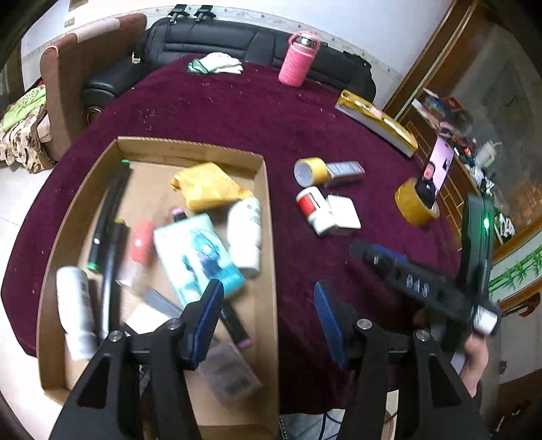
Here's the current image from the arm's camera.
Question: Where in the image do you see a crinkled yellow pouch, and how far from the camera (in inches)? Answer in JSON.
Answer: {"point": [207, 186], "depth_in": 8}

Question: Checking: how far is the spot at pixel [319, 162] from the spot at pixel [204, 310] in inches? Answer in JSON.
Answer: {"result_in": 10}

Question: Please tell me the depth of the glossy teal carton at [198, 254] as seen from the camera. Use inches. Answer in JSON.
Answer: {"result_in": 6}

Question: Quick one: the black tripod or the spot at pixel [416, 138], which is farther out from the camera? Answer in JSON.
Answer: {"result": null}

Question: Distance of the slim black tube at [110, 217] from the lens in inches? Answer in JSON.
Answer: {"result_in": 7}

